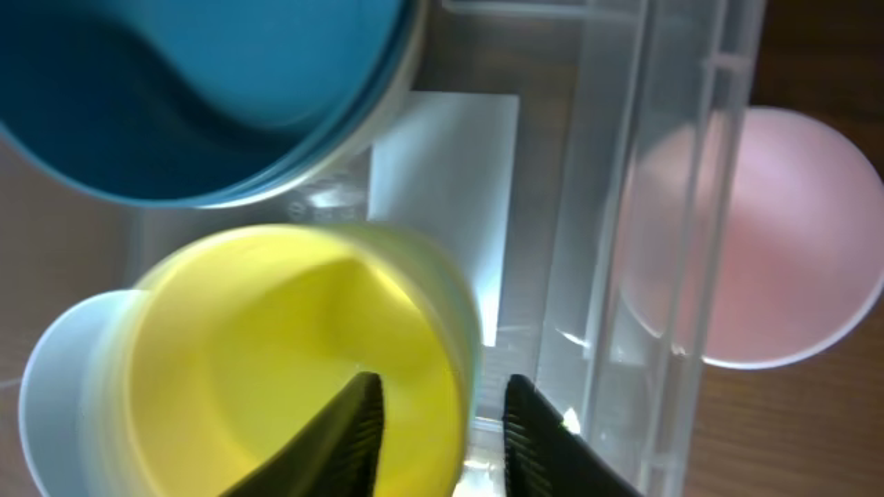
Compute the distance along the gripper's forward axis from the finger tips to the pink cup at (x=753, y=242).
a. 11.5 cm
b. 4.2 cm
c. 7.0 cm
a
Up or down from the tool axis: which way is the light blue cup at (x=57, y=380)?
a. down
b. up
a
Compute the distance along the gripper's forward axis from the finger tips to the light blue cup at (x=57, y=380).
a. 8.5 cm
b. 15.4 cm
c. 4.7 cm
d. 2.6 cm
a
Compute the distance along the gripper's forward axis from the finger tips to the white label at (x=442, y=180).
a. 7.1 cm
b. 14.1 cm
b
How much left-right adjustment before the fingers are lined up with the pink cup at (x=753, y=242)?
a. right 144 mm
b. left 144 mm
a
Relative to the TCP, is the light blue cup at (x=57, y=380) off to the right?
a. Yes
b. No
b
